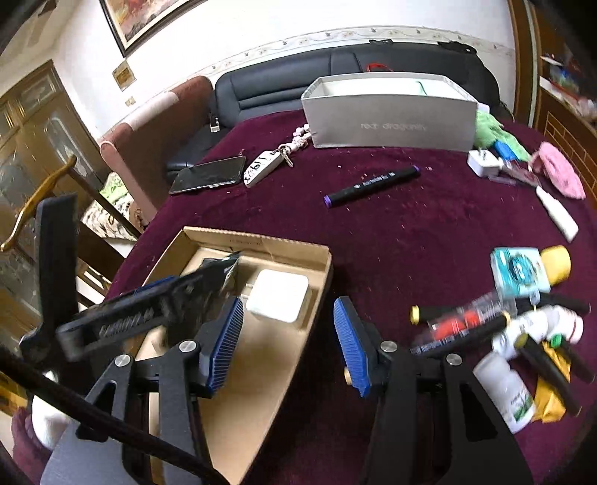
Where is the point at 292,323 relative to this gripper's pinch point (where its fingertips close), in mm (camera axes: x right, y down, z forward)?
(3, 29, 54)

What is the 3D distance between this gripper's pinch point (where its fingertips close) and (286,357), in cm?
8.1

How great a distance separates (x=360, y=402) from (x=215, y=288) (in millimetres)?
146

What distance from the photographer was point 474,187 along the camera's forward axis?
0.233 m

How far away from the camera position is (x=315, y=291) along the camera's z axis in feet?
0.704

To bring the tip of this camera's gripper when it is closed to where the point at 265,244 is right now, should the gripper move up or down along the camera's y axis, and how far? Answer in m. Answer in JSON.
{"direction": "up", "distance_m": 0.036}

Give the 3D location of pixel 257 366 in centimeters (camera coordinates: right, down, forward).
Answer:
(-2.6, 10.8, 18.3)

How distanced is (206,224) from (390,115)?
323 mm

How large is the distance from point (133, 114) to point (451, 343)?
4.888ft

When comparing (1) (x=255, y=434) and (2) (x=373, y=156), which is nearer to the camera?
(1) (x=255, y=434)

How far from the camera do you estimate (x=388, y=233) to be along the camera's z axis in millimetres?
235

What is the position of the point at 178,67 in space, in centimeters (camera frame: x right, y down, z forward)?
(-87.1, -142.0, 127.3)

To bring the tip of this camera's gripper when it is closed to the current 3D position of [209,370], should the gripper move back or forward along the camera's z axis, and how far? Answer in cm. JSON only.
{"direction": "back", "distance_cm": 6.4}

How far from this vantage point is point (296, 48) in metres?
1.078

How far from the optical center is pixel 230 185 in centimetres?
37.9

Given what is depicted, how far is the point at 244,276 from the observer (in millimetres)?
247

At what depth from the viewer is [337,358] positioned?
0.570 feet

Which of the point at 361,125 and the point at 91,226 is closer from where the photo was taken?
the point at 361,125

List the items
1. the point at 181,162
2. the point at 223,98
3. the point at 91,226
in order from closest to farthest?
the point at 181,162 < the point at 223,98 < the point at 91,226

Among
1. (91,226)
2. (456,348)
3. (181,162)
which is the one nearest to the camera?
(456,348)

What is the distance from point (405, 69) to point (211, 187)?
1.236 metres

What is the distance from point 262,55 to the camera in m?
1.158

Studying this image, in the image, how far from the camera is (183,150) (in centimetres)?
119.7

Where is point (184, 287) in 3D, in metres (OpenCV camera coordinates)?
(-0.063, 0.026, 0.129)

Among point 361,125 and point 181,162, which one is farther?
point 181,162

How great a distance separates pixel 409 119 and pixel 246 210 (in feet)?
0.934

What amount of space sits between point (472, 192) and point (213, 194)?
403 millimetres
